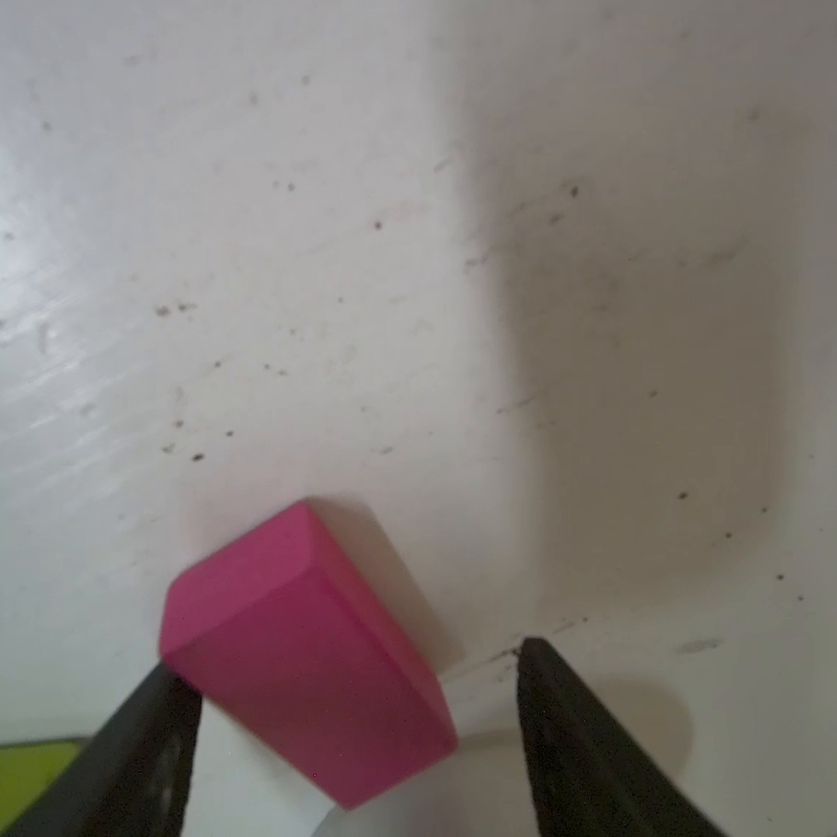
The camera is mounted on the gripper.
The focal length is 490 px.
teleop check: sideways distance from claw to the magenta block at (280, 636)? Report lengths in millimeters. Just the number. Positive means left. +12
